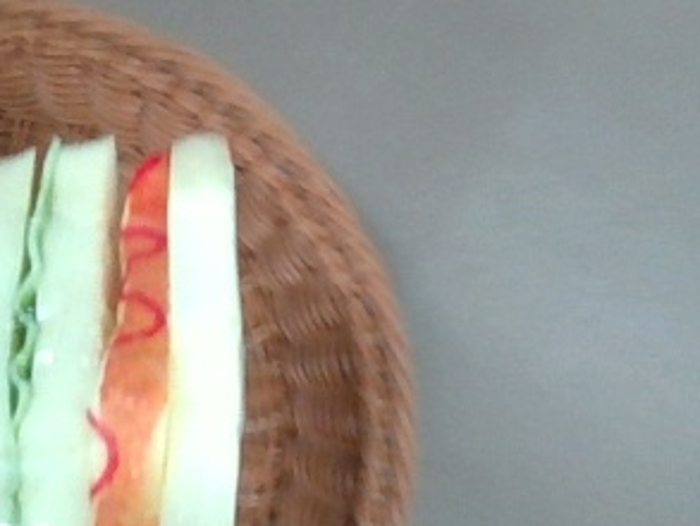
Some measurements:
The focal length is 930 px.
Question: How much distance lies between the surface at x=168, y=257 and the surface at x=579, y=92, point to point? Reply in plain English.
Answer: About 0.241 m.

Question: Need to know the nearer one: the surface at x=127, y=405 or the surface at x=318, y=455. Reply in plain English.
Answer: The surface at x=127, y=405 is nearer.

Question: How far from the surface at x=127, y=405 is the surface at x=407, y=233? Reply in plain English.
Answer: Looks like 0.226 m.

Question: Could you check which is nearer to the camera, the surface at x=168, y=257 or the surface at x=345, y=113? Reply in plain English.
Answer: Looks like the surface at x=168, y=257.

Question: How much distance separates the camera from the surface at x=579, y=92? Reply in plain English.
Answer: The camera is 0.338 m from the surface at x=579, y=92.

Question: how far the surface at x=318, y=455 from the surface at x=345, y=113
Reply in plain English.
Answer: Best guess: 0.118 m.

Question: What's the camera's distance to the surface at x=80, y=242? Reply in plain English.
Answer: The surface at x=80, y=242 sits about 0.127 m away.

